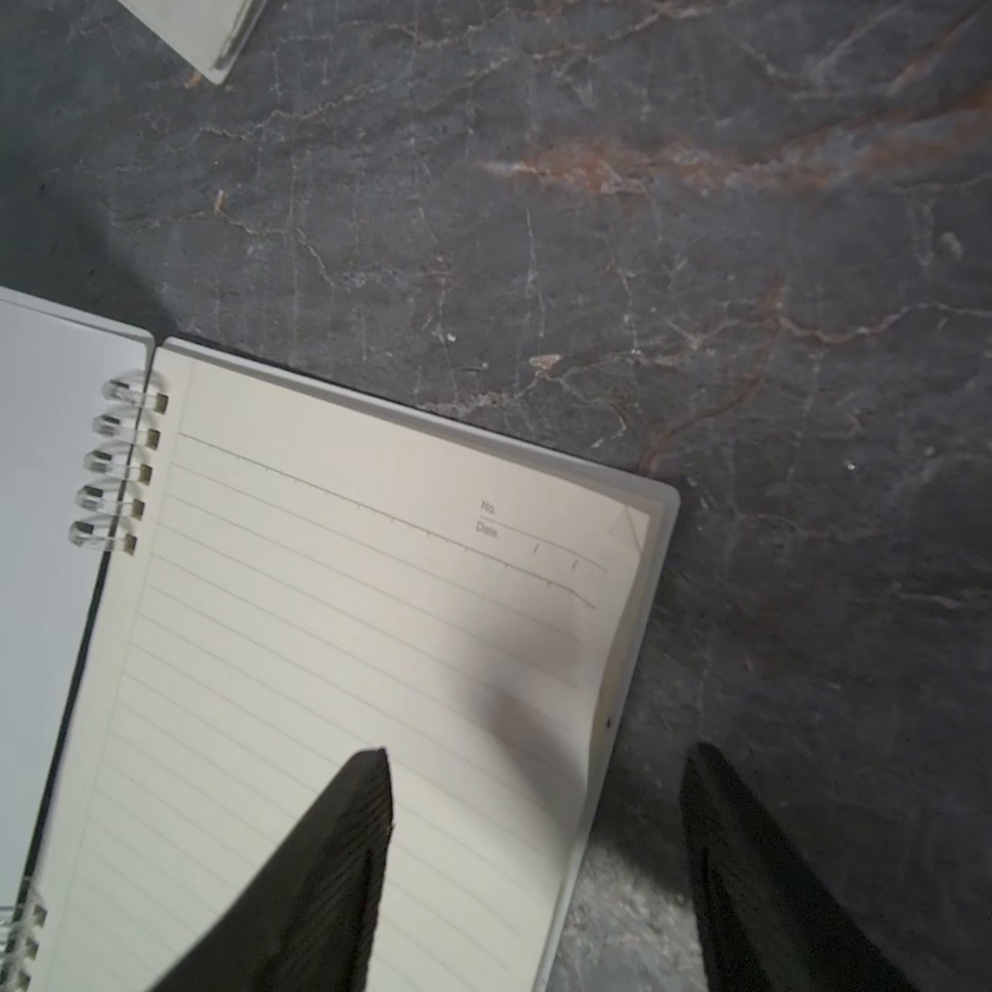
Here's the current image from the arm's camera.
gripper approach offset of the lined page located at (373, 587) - 5 cm
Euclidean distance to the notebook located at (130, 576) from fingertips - 14 cm
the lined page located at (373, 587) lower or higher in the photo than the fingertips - higher
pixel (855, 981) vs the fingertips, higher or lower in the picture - lower
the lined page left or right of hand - left
